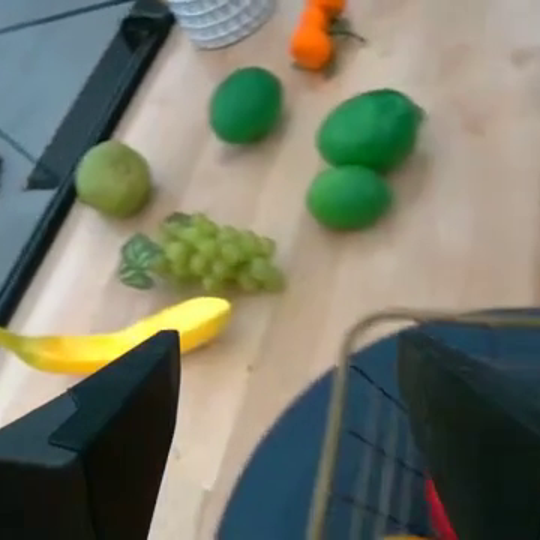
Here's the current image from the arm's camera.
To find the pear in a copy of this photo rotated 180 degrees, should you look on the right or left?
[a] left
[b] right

[b] right

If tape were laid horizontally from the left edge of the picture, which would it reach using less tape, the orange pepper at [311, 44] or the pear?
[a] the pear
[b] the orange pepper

[a] the pear

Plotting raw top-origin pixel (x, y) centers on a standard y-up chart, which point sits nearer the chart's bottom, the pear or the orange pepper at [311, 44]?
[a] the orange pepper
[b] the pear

[a] the orange pepper

